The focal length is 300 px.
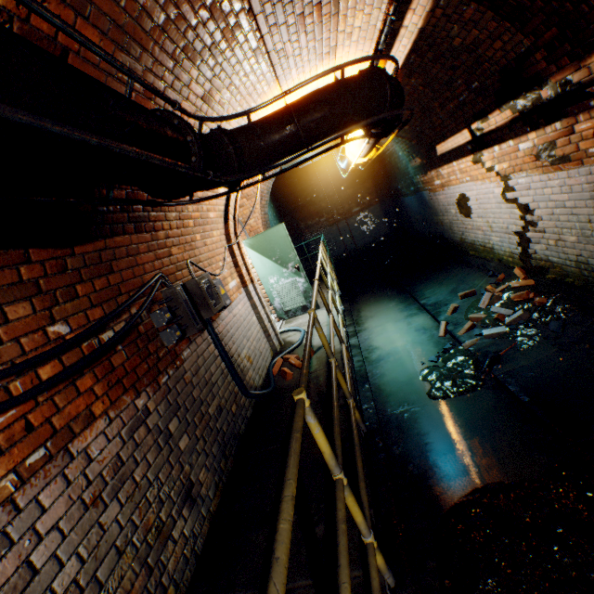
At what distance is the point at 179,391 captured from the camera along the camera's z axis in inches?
108

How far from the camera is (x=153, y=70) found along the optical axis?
232 cm

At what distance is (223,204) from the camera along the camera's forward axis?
492 centimetres

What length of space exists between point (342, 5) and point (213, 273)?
339 centimetres

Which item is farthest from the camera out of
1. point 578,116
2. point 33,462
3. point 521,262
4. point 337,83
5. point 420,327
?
point 420,327

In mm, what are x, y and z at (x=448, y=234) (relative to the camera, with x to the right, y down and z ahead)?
(4004, -1653, 7836)

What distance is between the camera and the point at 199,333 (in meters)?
3.38

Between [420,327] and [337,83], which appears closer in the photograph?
[337,83]

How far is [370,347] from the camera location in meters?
6.32

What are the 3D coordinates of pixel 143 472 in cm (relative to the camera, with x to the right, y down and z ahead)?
(-108, 124, 209)

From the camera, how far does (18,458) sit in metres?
1.45

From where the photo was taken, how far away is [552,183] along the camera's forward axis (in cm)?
373

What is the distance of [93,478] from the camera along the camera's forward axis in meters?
1.76

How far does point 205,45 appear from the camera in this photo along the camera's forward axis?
2.64 metres

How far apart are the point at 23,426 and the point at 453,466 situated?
3670 mm

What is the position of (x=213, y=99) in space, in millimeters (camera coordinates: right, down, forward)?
(-936, -2198, 3311)

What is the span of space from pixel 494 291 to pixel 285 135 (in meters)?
4.75

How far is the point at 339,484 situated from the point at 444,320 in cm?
513

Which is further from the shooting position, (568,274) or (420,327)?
(420,327)

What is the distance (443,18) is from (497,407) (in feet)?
14.8

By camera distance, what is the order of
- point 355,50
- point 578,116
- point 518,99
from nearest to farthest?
point 578,116 < point 518,99 < point 355,50

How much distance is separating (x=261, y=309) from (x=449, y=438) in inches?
136

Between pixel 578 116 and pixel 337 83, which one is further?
pixel 578 116
